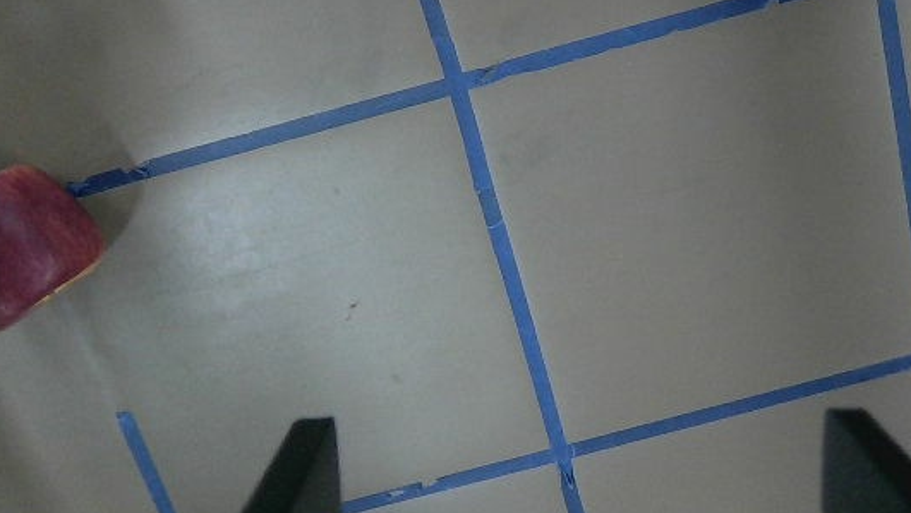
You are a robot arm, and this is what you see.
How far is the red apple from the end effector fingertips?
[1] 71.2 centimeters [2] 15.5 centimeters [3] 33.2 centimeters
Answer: 3
